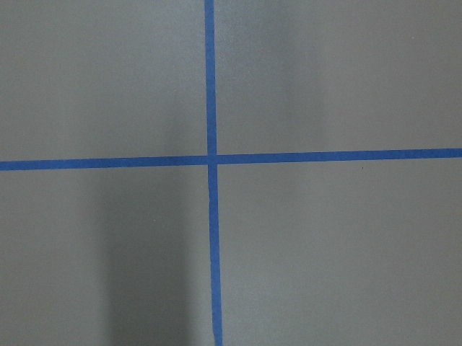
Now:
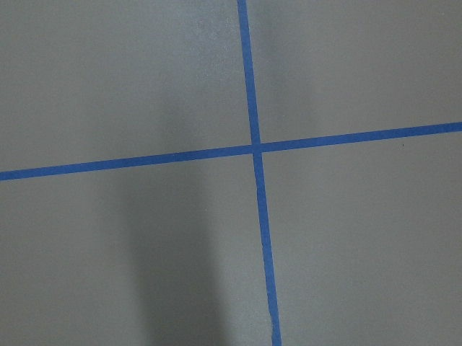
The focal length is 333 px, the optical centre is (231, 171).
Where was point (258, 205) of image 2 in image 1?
[209, 218]
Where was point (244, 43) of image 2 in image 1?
[207, 51]
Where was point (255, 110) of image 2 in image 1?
[214, 120]
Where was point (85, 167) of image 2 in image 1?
[31, 166]
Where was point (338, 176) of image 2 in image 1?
[294, 194]
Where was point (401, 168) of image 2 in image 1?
[357, 191]
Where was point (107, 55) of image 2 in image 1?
[64, 51]
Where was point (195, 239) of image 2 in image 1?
[141, 250]
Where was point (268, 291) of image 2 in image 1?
[213, 309]
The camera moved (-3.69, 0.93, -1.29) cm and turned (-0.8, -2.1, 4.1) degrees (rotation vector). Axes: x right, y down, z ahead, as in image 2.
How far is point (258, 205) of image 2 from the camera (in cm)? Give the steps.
Same point in image 1: (209, 218)
Lens distortion: small
With the camera's turn undone = (209, 218) rotated by (0.8, 2.1, -4.1) degrees = (224, 214)
Disparity in x = 224 - 258 = -34 px
Pixels from centre = 224 - 231 = -7 px
Depth = (focal length × move right - pixels from centre × move ahead) / disparity = (333 × (-3.69) - (-7) × (-1.29)) / (-34) = (-1228.77 - 9.03) / (-34) = -1237.8 / (-34) = 36.4 cm
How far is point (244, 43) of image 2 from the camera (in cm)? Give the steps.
Same point in image 1: (207, 51)
Lens distortion: small
With the camera's turn undone = (207, 51) rotated by (0.8, 2.1, -4.1) degrees = (210, 48)
Disparity in x = 210 - 244 = -34 px
Pixels from centre = 210 - 231 = -21 px
Depth = (focal length × move right - pixels from centre × move ahead) / disparity = (333 × (-3.69) - (-21) × (-1.29)) / (-34) = (-1228.77 - 27.09) / (-34) = -1255.86 / (-34) = 36.9 cm
